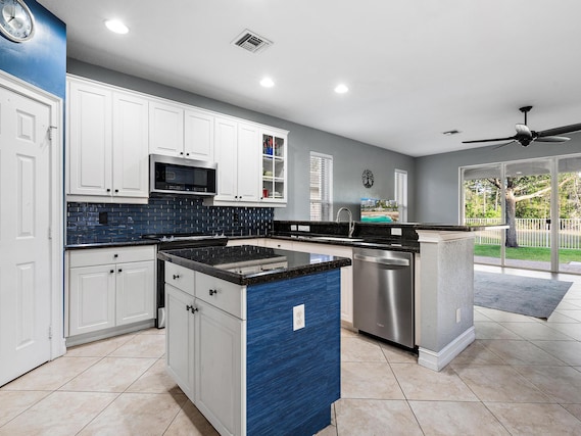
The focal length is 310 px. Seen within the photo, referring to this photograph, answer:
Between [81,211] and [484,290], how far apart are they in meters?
5.45

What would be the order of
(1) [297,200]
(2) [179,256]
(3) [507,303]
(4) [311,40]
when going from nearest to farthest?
(2) [179,256] → (4) [311,40] → (3) [507,303] → (1) [297,200]

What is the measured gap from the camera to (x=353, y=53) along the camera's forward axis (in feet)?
10.2

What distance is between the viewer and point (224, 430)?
1.51 metres

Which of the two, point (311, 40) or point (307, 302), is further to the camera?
point (311, 40)

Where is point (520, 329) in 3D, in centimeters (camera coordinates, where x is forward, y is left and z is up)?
(312, -238, -115)

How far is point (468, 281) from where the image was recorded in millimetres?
2752

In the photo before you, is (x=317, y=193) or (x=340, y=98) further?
(x=317, y=193)

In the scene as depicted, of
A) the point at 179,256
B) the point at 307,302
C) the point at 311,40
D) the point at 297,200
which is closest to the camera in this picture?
the point at 307,302

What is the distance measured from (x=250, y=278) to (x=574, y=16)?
10.9 ft

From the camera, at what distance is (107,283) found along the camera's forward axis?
2.98 m

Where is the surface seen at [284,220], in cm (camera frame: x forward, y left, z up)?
(514, 9, -3)

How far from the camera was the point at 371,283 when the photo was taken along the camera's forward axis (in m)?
2.86

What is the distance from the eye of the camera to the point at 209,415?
5.32 ft

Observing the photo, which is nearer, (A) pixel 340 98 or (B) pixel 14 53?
(B) pixel 14 53

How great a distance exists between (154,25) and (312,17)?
1.34 m

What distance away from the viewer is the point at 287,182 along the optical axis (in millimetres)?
5081

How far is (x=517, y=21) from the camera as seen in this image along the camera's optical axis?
252cm

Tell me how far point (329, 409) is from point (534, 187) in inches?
277

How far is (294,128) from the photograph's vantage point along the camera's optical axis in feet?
17.8

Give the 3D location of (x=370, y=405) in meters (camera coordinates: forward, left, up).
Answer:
(1.91, -0.50, -1.16)

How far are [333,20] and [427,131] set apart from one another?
4010 mm

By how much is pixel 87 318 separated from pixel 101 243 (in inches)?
26.6
